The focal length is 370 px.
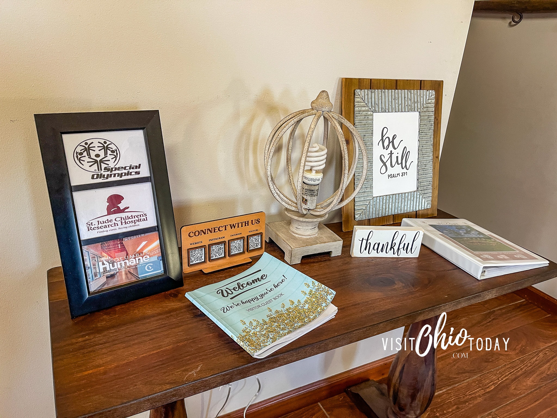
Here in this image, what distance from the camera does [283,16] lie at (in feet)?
2.73

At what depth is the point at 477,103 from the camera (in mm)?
2156

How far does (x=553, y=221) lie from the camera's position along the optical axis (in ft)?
6.15

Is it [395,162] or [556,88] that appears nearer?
[395,162]

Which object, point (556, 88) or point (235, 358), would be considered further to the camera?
point (556, 88)

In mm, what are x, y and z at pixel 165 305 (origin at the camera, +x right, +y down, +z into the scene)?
(-218, 187, 708)

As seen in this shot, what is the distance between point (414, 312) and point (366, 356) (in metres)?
0.86

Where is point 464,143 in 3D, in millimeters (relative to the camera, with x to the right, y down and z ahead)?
(1150, -407, 2268)

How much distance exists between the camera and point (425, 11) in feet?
3.31

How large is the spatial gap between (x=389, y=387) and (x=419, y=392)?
4.3 inches

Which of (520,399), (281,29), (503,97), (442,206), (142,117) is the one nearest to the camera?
(142,117)

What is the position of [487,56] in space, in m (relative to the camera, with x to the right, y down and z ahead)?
(1.17, -0.85, 2.06)

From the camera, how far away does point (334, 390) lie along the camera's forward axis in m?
1.46

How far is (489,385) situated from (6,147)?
1838 mm

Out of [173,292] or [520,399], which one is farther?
[520,399]

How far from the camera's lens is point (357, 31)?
36.6 inches

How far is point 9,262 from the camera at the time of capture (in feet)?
2.52

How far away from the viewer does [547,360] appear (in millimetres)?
1689

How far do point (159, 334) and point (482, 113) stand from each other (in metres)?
2.19

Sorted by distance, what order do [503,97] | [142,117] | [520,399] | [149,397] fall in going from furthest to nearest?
[503,97] > [520,399] > [142,117] > [149,397]

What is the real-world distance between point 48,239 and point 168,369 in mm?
426

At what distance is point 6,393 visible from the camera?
87 centimetres

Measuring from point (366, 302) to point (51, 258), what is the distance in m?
0.69
